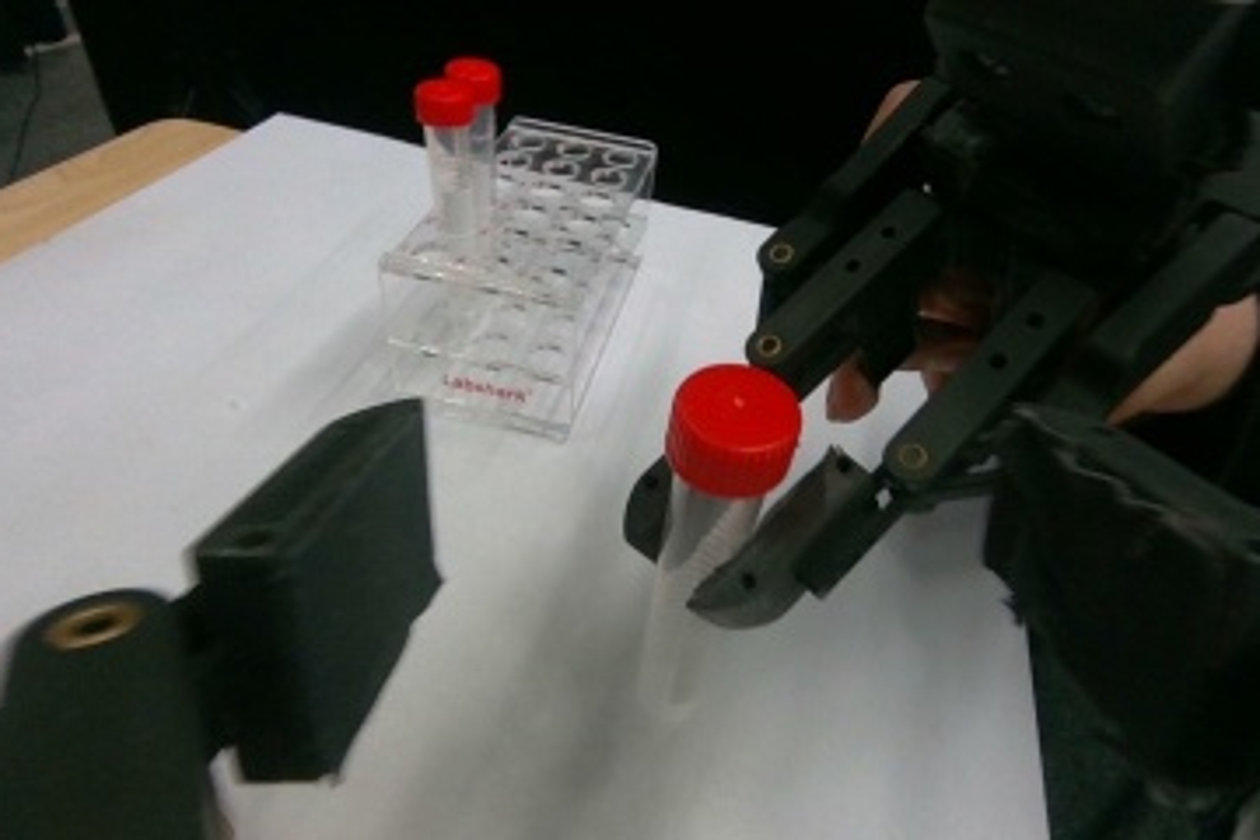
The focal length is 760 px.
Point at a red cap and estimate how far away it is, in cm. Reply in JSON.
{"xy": [736, 411], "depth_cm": 12.3}
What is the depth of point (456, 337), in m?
0.32
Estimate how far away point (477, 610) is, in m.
0.27
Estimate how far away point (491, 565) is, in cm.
28.1
